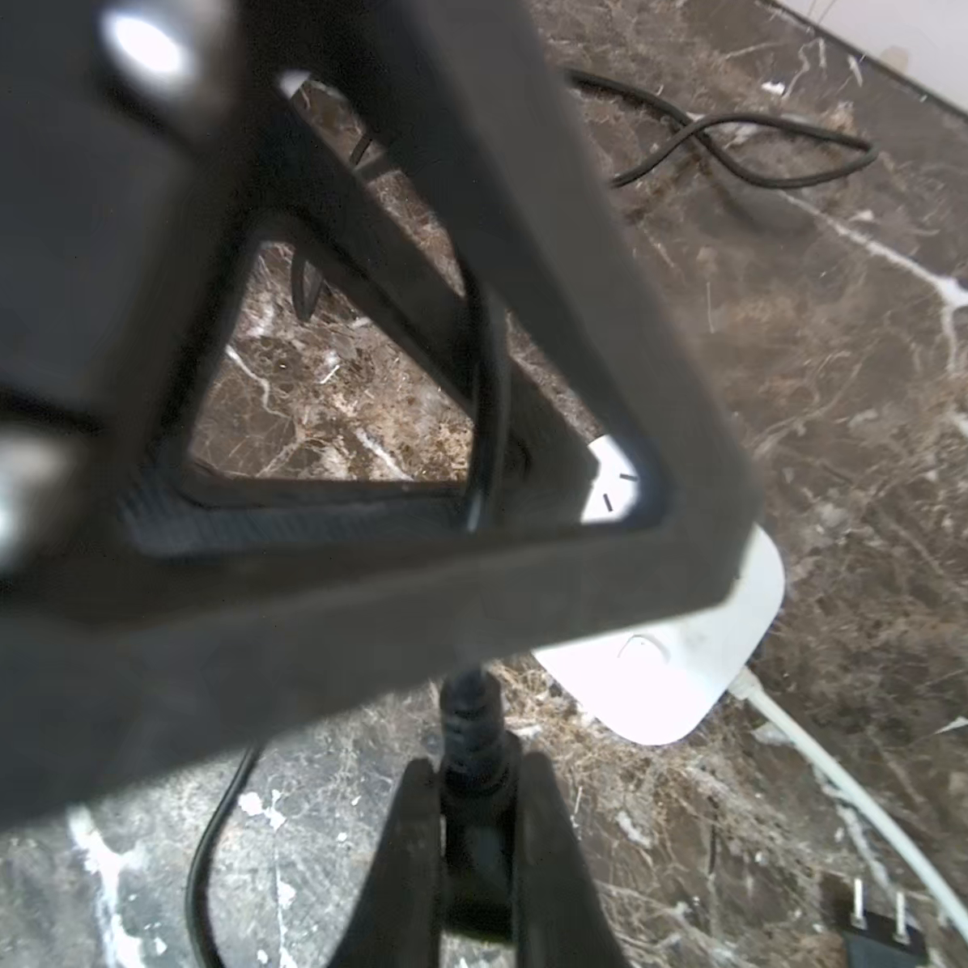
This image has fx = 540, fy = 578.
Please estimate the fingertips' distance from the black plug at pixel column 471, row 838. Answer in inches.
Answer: 0.6 inches
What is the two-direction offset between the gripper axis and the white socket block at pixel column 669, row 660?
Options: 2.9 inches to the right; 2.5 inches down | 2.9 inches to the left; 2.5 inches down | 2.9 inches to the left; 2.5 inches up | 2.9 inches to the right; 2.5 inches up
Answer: 2.9 inches to the right; 2.5 inches down
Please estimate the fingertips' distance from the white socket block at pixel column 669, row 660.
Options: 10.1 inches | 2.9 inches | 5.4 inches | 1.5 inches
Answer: 5.4 inches
